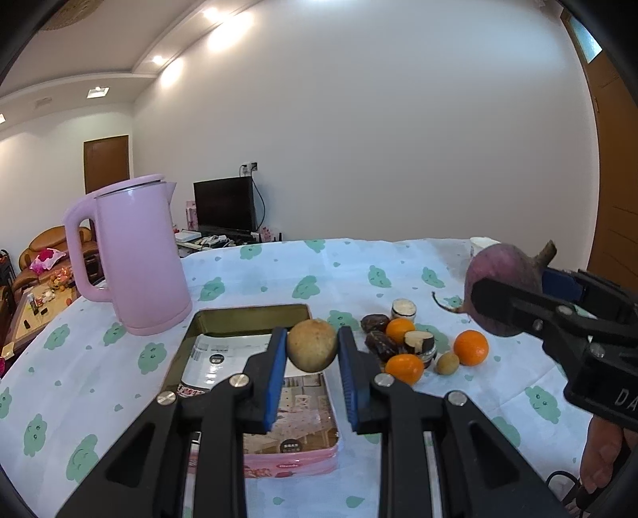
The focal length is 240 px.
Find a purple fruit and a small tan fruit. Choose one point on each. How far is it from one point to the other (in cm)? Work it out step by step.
Purple fruit: at (501, 261), depth ≈ 9.2 cm
Small tan fruit: at (311, 348), depth ≈ 10.4 cm
Gap across the image ≈ 10.0 cm
Depth gap = 10.4 − 9.2 = 1.2 cm
Total distance = √(gap across the image² + depth gap²) = √(10.0² + 1.2²) = 10.1 cm
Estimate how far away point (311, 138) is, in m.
1.474
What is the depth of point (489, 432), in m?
0.045
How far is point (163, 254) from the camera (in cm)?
31.1
